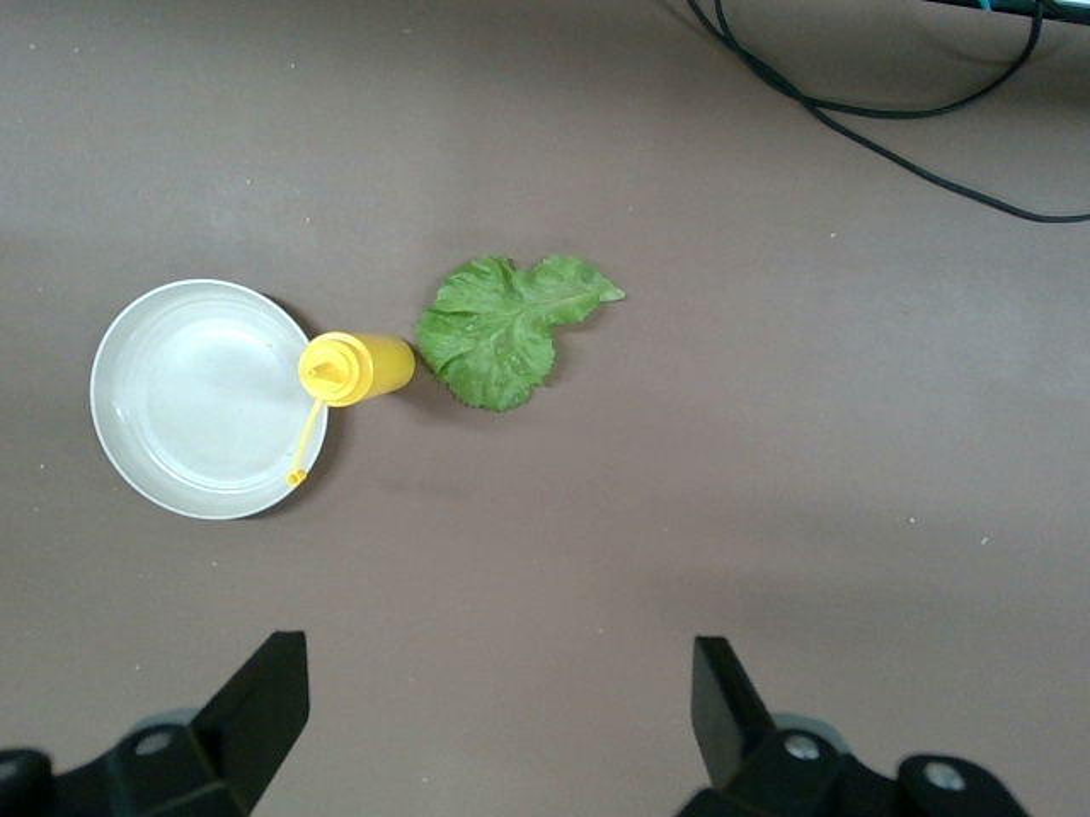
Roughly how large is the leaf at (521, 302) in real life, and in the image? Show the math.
Real span ≈ 14.6 cm
Endpoints: (445, 385), (565, 255)
Span in the image = sqrt((565 - 445)^2 + (385 - 255)^2) = 177 px
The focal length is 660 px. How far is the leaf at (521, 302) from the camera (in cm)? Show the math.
Distance from the camera = focal length * real span / span in the image = 660 * 14.6 / 177 = 54.4 cm
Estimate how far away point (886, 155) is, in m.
0.53
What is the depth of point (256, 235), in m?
0.55
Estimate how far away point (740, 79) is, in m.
0.53
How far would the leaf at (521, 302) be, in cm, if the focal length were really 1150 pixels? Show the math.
Distance from the camera = focal length * real span / span in the image = 1150 * 14.6 / 177 = 94.9 cm
